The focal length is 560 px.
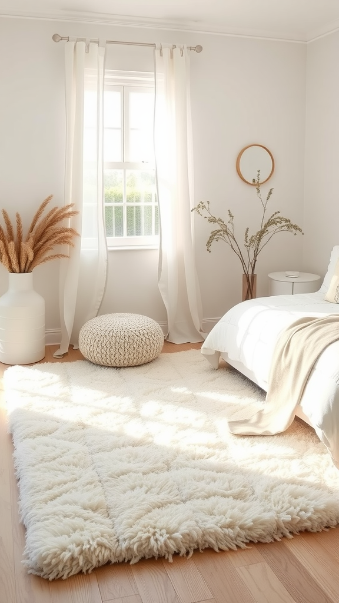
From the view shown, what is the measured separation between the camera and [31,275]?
4148 mm

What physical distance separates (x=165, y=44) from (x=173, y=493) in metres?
3.45

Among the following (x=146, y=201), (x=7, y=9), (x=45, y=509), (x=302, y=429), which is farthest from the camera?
(x=146, y=201)

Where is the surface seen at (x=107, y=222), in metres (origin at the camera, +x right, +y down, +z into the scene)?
(-0.51, -0.66, 4.68)

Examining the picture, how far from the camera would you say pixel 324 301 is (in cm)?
373

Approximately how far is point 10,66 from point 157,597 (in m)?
3.73

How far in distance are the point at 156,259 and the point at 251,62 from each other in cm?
182

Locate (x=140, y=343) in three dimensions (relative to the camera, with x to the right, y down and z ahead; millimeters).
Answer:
(-203, 289, 3912)

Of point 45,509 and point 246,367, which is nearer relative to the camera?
point 45,509

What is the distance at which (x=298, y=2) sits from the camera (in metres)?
3.97

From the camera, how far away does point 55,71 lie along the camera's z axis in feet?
13.9

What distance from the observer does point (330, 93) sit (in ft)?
15.0

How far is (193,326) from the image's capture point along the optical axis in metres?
4.76

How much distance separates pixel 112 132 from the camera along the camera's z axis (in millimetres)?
4547

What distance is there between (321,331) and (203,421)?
792 millimetres

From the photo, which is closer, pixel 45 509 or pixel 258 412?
pixel 45 509

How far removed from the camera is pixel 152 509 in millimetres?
2186

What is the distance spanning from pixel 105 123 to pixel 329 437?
3134 mm

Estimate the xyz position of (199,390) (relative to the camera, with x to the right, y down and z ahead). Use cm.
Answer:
(19, 56, 352)

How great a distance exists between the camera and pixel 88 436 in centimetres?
285

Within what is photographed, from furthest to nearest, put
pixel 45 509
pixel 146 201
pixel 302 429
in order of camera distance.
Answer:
1. pixel 146 201
2. pixel 302 429
3. pixel 45 509

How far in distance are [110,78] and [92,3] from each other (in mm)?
556

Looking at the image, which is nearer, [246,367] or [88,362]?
[246,367]
